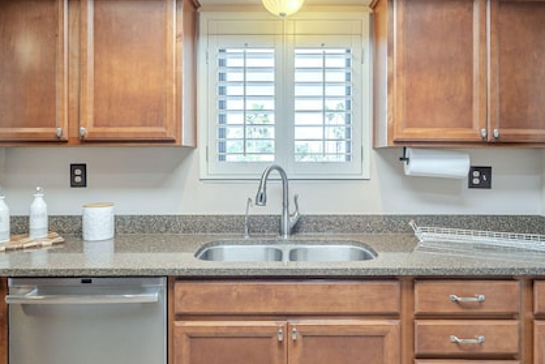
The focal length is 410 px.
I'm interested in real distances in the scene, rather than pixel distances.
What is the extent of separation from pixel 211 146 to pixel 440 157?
1.10 meters

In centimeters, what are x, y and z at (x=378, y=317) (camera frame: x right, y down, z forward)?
(39, 49, 152)

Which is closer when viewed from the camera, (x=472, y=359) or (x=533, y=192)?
(x=472, y=359)

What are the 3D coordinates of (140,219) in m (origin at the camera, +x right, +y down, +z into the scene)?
(-0.66, 0.18, 2.11)

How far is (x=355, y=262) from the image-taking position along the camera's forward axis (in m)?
1.58

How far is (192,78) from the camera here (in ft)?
6.55

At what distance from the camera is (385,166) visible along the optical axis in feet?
6.84

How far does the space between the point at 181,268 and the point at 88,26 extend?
1.11m

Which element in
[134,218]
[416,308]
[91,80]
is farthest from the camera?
[134,218]

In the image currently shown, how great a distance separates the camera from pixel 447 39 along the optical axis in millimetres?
1737

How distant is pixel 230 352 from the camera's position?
153 cm

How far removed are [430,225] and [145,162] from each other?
1.47 m

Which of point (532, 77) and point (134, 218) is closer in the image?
point (532, 77)

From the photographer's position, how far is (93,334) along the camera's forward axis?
155 centimetres

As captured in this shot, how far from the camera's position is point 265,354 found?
1.53m

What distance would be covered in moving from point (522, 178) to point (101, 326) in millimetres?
2021

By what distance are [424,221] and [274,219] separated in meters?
0.75

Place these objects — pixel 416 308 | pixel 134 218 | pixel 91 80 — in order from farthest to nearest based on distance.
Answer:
pixel 134 218 → pixel 91 80 → pixel 416 308

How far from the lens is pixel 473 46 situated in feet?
5.69

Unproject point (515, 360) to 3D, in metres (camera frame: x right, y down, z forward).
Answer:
(0.88, 0.64, 1.50)

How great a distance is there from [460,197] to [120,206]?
1.72 meters

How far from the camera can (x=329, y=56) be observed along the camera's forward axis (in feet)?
6.69
